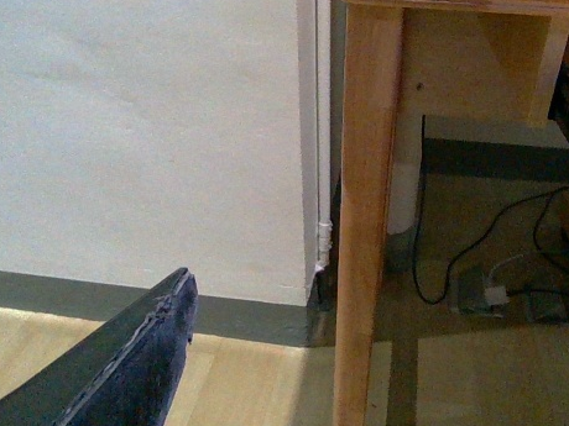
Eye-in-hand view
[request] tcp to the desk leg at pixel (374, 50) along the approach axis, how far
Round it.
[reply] Approximately 0.26 m.
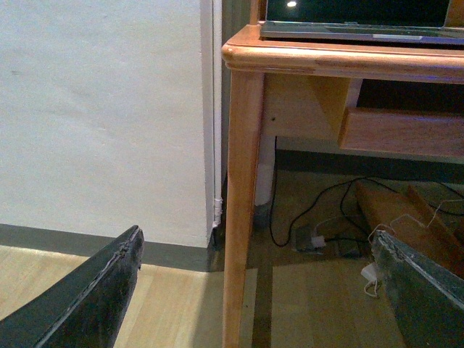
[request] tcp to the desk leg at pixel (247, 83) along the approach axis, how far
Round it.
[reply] Approximately 0.26 m.
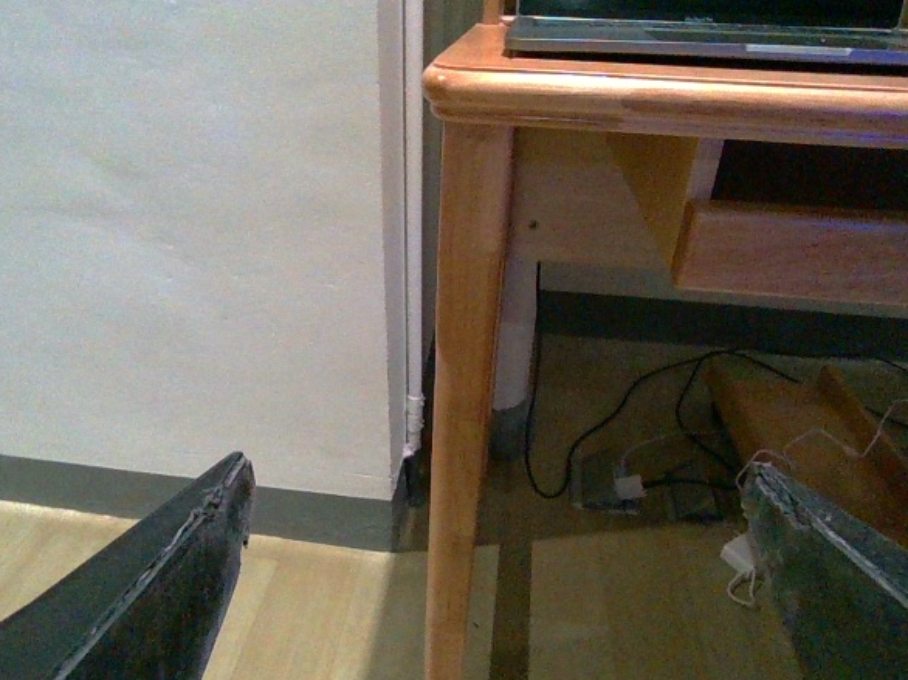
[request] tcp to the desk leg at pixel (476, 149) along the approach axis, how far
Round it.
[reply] Approximately 0.26 m.
